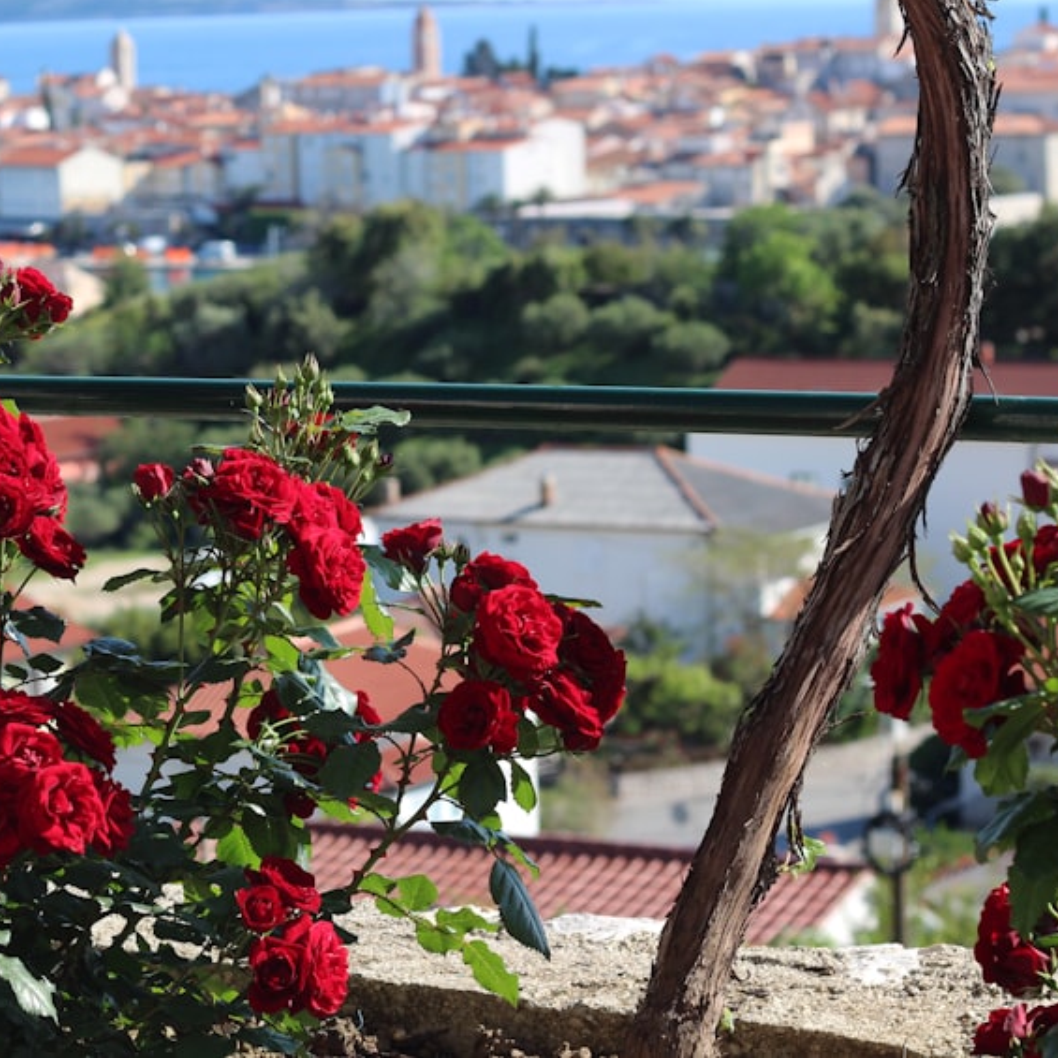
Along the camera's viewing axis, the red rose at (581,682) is 1.65 m out.
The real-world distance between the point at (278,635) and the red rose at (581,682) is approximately 0.16 m.
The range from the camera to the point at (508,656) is 1.63 m.
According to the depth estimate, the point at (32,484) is 1.66 m from the camera.
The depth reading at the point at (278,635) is 1.68 m.
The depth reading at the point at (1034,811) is 1.55 m.
